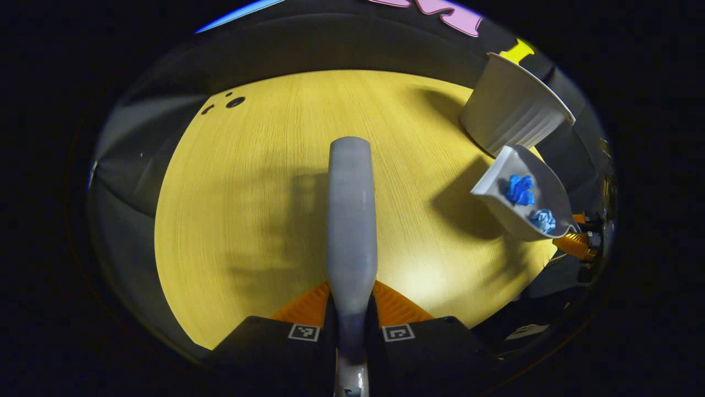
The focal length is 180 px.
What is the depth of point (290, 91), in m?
0.265
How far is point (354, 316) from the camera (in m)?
0.092
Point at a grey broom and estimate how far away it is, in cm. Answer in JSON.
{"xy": [351, 220], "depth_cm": 10.7}
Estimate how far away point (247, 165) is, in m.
0.209
